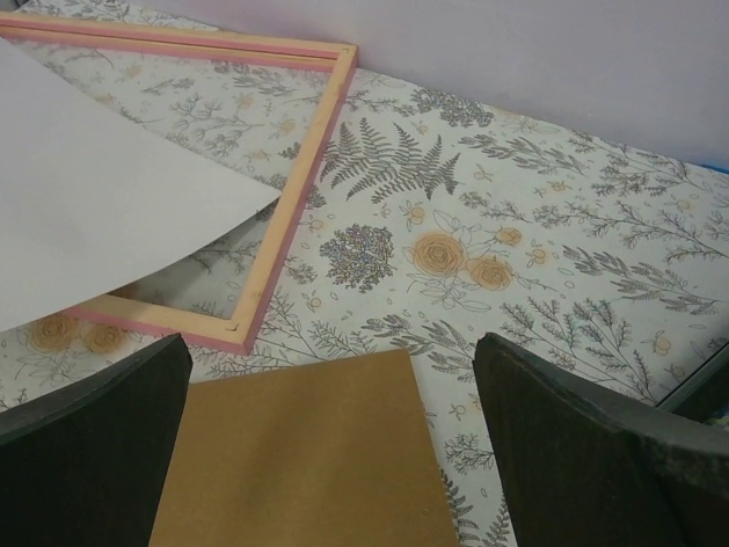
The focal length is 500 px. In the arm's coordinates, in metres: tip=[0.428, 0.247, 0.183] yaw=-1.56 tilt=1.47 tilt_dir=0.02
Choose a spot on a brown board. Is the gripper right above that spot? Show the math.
Brown board: pixel (305, 474)
Going straight down, the gripper lands at: (351, 480)
Error right in the picture ≈ -0.027 m
Error up in the picture ≈ 0.004 m
Picture right, in the arm's axes = (cos(yaw), sin(yaw)) = (cos(-1.56), sin(-1.56)) = (0.011, -1.000)
Picture up, in the arm's axes = (-sin(yaw), cos(yaw)) = (1.000, 0.011)
Move = error right × picture right + error up × picture up = -0.027 × (0.011, -1.000) + 0.004 × (1.000, 0.011) = (0.004, 0.027) m
New position = tip + move = (0.428, 0.247) + (0.004, 0.027) = (0.432, 0.274) m
Length of the move = √(0.004² + 0.027²) = 0.027 m
Lined up (within 0.02 m)? 0.027 ≥ 0.02, so no
